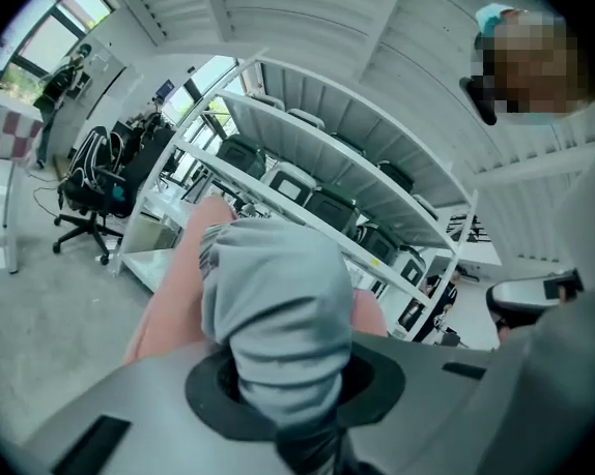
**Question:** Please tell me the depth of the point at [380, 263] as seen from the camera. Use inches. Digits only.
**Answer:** 30.7

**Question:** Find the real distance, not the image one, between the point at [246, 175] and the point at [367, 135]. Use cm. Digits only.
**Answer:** 97.7

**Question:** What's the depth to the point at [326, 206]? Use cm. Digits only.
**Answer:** 85.8

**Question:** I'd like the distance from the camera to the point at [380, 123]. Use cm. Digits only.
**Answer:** 86.6

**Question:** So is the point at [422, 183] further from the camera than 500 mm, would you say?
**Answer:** yes

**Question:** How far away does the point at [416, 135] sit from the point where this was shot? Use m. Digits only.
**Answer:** 1.407

